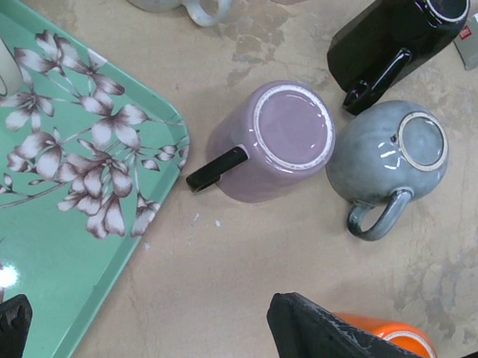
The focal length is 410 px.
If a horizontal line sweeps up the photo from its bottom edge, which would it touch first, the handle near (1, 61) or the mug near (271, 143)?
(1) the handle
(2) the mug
2
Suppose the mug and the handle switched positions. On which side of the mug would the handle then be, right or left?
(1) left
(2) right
2
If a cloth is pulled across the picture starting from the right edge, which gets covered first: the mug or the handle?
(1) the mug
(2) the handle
1
